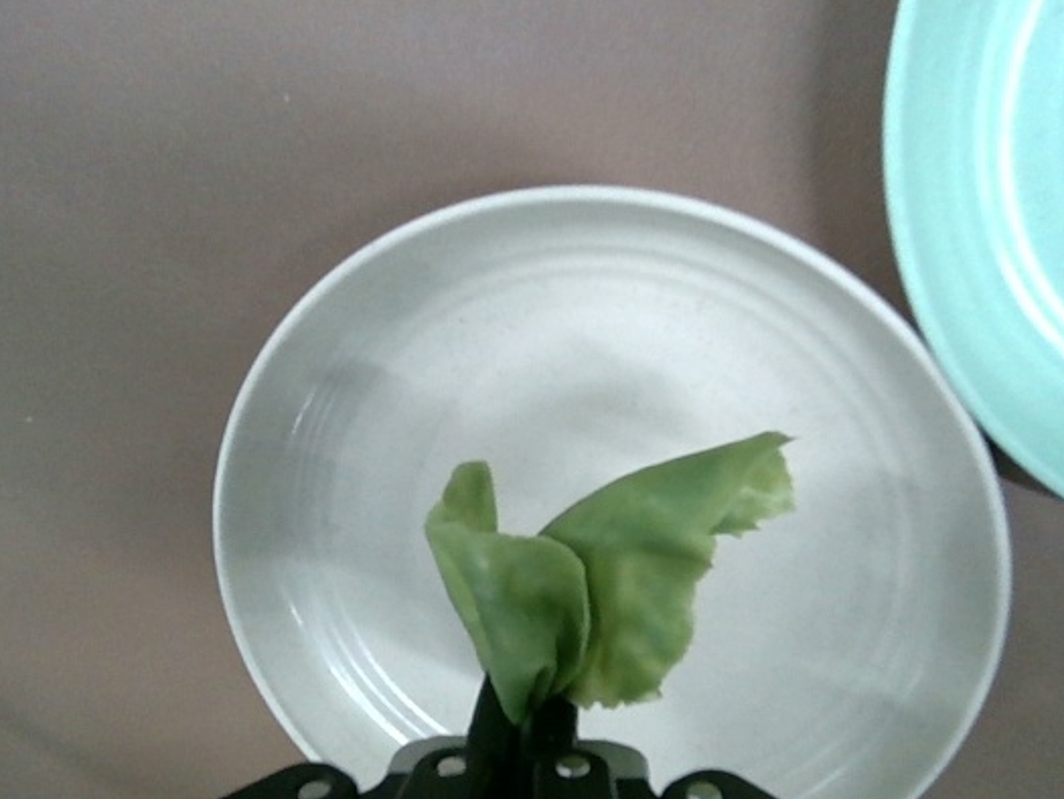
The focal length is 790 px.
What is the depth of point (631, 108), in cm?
17.7
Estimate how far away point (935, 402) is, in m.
0.170
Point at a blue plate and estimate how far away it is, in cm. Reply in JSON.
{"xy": [1054, 80], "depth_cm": 15.2}
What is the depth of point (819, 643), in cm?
20.6
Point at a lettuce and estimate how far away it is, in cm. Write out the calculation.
Pixel: (578, 609)
Opposite edges: (606, 485), (629, 703)
Size in pixels = sqrt((629 - 606)^2 + (703 - 485)^2) = 219 px
True size: about 3.7 cm
Depth = focal length * true size / size in pixels = 790 * 3.7 / 219 = 13.3 cm
